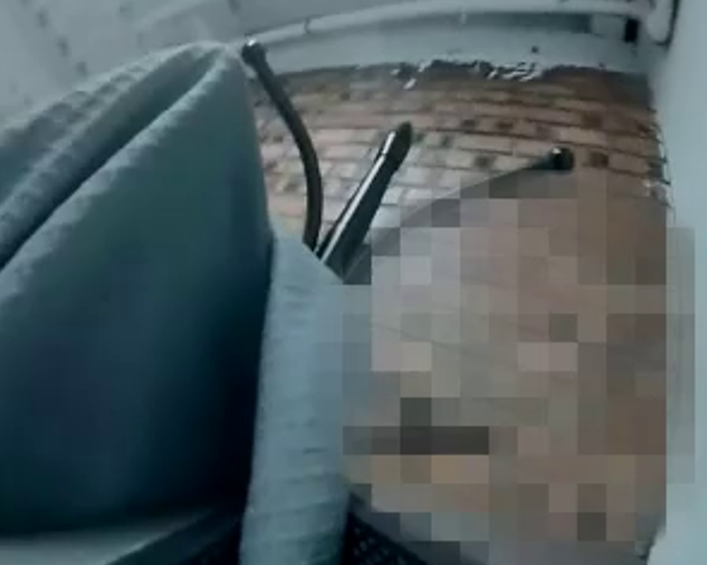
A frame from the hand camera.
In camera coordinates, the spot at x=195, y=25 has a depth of 57.5 inches.
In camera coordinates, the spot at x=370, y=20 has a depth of 39.4 inches.
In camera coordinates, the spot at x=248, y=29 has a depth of 63.6 inches.
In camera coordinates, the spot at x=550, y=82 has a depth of 32.3 inches.
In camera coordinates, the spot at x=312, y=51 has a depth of 48.8 inches.
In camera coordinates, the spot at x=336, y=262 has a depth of 11.5 inches.
